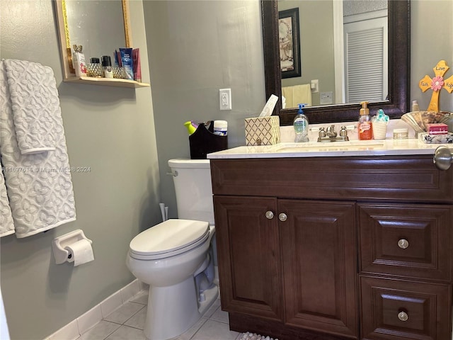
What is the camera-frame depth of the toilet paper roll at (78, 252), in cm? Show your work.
Edge pixels: (67, 260), (93, 253)
Real span across the line of sight ≈ 12.6 cm
Span in the image = √((93 - 67)² + (260 - 253)²) = 27 px
Focal length ≈ 320 px
Distance = focal length × real span / span in the image = 320 × 12.6 / 27 = 149.3 cm
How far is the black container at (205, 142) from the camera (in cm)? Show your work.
Edge pixels: (188, 139), (227, 139)
Real span across the line of sight ≈ 21.7 cm
Span in the image = 227 - 188 = 39 px
Distance = focal length × real span / span in the image = 320 × 21.7 / 39 = 178.1 cm
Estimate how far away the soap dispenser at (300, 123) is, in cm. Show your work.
Edge pixels: (300, 103), (301, 142)
Real span across the line of sight ≈ 19.7 cm
Span in the image = √((301 - 300)² + (142 - 103)²) = 39 px
Distance = focal length × real span / span in the image = 320 × 19.7 / 39 = 161.6 cm
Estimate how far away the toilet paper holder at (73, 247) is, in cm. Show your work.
Edge pixels: (52, 248), (92, 248)
Real span across the line of sight ≈ 18.5 cm
Span in the image = 92 - 52 = 40 px
Distance = focal length × real span / span in the image = 320 × 18.5 / 40 = 148.0 cm
